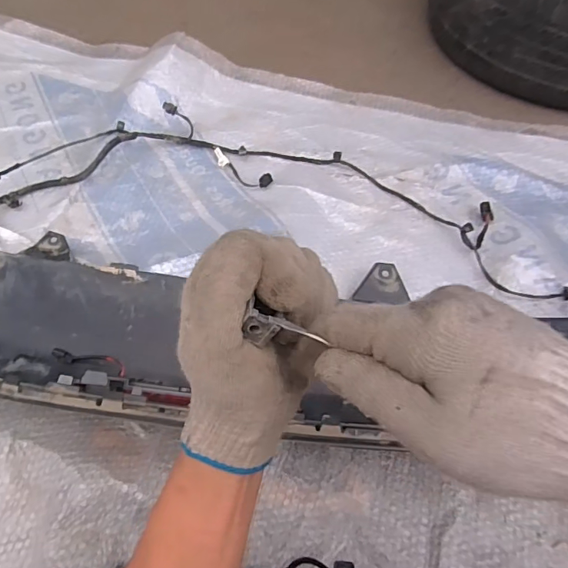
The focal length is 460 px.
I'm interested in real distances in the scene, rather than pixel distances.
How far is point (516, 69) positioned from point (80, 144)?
2.892ft

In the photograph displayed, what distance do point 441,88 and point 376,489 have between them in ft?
2.860

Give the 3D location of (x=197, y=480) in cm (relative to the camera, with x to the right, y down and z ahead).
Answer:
(-4.9, 11.0, 24.8)

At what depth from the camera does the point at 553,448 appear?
17.3 centimetres

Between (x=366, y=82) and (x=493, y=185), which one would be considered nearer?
(x=493, y=185)

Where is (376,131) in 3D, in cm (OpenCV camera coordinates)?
(17.8, -30.7, 97.7)

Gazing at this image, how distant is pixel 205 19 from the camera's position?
1153 millimetres

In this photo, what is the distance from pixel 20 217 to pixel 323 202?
0.549 m

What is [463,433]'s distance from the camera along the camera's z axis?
0.178 metres

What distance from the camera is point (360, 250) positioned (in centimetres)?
81.6

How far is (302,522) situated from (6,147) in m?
0.868

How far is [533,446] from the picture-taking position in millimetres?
174

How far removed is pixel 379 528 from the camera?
580mm

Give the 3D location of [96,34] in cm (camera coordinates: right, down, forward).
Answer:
(-46.6, -60.9, 109.1)

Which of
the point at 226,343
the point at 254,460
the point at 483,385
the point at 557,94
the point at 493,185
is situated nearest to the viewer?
the point at 483,385

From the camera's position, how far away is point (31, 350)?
2.145ft

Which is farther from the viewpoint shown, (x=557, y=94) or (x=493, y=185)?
(x=557, y=94)

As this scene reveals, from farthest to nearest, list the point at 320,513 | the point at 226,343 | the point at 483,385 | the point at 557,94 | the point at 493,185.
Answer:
the point at 557,94 → the point at 493,185 → the point at 320,513 → the point at 226,343 → the point at 483,385

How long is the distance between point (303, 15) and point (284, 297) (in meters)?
1.186

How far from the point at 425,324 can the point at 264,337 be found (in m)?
0.074

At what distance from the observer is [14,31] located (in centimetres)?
103.8

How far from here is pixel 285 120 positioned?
970 millimetres

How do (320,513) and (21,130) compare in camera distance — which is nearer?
(320,513)
